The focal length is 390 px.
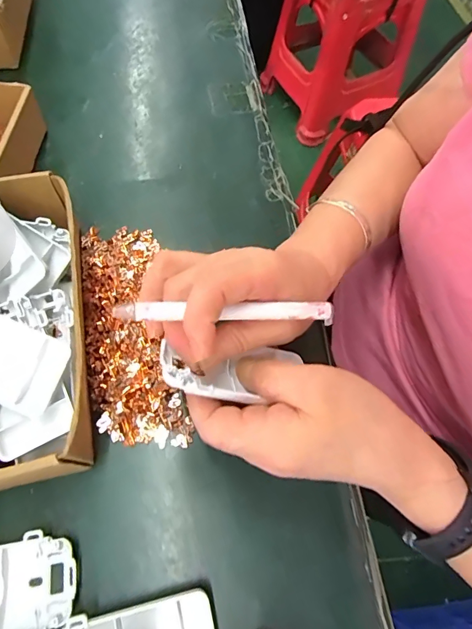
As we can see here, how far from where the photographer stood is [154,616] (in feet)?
0.77

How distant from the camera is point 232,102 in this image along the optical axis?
41.1 cm

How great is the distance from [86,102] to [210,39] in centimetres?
17.5

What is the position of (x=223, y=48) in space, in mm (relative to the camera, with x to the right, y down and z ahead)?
(-14, -322, 443)

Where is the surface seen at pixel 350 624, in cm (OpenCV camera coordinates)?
(6.4, 17.7, 25.9)

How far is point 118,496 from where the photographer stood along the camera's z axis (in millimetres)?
267

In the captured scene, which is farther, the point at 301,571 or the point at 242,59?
the point at 242,59

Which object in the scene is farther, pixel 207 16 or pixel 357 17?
pixel 357 17

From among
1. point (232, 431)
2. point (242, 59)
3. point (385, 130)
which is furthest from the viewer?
point (242, 59)

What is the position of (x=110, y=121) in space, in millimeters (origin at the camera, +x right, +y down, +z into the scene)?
(-135, -208, 393)

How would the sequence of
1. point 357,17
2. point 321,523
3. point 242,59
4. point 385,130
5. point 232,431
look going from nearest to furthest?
point 232,431, point 321,523, point 385,130, point 242,59, point 357,17

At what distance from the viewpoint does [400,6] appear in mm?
1053

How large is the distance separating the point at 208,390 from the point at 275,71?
57.94 inches

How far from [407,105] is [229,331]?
0.25 meters

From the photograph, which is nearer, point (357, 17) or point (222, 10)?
point (222, 10)

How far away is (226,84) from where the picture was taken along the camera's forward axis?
423 millimetres

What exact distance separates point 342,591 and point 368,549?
0.03 meters

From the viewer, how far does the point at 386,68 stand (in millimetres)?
1195

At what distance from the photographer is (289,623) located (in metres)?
0.26

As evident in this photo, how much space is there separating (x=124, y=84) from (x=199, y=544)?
0.45 m

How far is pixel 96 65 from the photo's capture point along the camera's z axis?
42.8 centimetres

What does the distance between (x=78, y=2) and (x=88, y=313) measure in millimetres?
463

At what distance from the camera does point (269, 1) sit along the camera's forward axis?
4.476 ft
